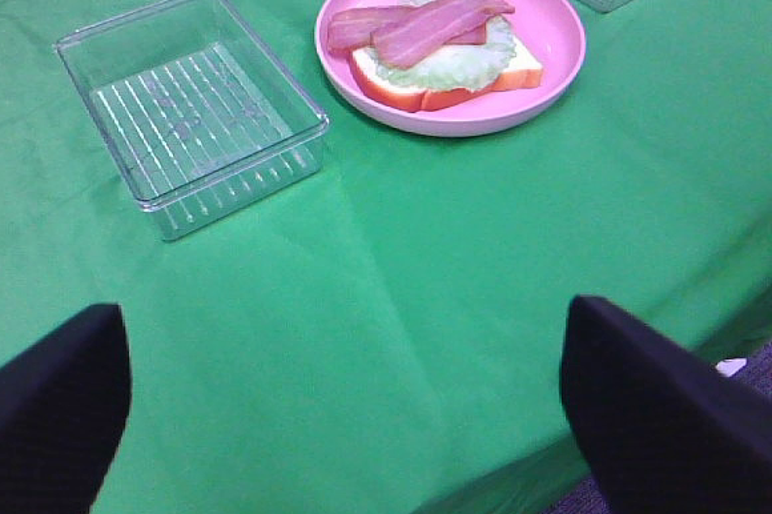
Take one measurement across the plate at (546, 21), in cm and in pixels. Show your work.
Physical size: about 20.7 cm
Edges: (316, 44), (584, 44)
Size in pixels = 584 - 316 = 268 px
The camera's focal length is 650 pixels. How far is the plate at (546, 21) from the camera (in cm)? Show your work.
Depth = focal length * physical size / size in pixels = 650 * 20.7 / 268 = 50.2 cm
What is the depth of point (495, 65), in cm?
49.8
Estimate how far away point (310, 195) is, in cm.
45.5
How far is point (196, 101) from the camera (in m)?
0.518
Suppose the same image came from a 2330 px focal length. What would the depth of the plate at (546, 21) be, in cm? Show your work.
Depth = focal length * physical size / size in pixels = 2330 * 20.7 / 268 = 180.0 cm
